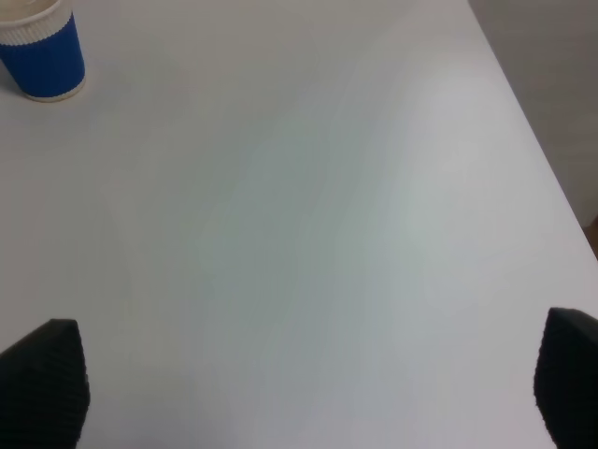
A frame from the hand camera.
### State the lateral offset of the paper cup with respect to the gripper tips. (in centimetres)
Left by 21.2 cm

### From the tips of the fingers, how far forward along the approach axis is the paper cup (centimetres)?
About 38.4 cm

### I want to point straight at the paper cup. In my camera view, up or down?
Up

